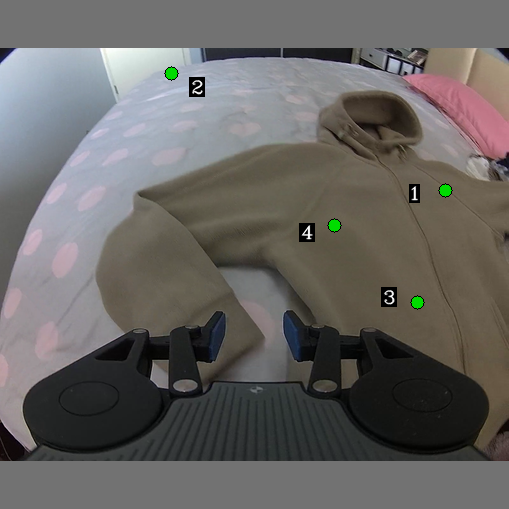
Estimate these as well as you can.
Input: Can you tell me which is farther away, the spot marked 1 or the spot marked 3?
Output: the spot marked 1
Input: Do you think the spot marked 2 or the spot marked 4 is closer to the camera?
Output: the spot marked 4
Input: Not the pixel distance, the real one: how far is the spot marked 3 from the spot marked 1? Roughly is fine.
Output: 293 mm
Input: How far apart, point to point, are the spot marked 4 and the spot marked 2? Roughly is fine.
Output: 1259 mm
